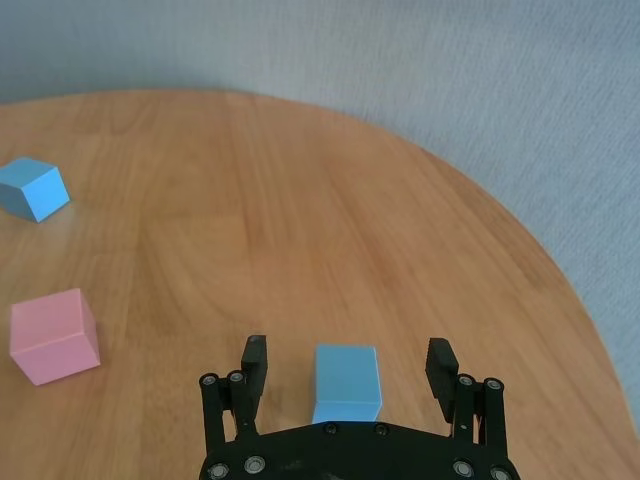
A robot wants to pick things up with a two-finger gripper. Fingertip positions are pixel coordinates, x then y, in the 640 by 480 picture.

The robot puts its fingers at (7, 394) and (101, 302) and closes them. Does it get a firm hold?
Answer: Yes

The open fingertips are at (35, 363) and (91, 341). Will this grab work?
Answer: No

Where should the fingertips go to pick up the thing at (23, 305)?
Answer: [[3, 363], [118, 328]]

